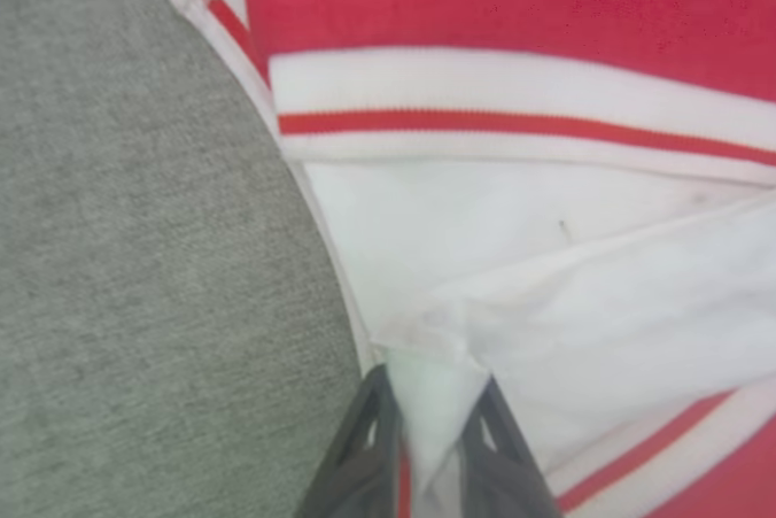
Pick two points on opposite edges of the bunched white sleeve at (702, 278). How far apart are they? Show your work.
True size ≈ 3.9 cm
Edges: (684, 217), (736, 387)
Apparent size = √((736 − 684)² + (387 − 217)²) = 178 px
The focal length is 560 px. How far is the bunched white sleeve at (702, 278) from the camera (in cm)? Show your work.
Depth = focal length × true size ÷ apparent size = 560 × 3.9 ÷ 178 = 12.3 cm
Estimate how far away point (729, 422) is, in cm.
12.5
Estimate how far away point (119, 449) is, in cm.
10.8
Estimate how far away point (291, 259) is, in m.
0.117
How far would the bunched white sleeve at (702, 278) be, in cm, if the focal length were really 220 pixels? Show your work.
Depth = focal length × true size ÷ apparent size = 220 × 3.9 ÷ 178 = 4.8 cm
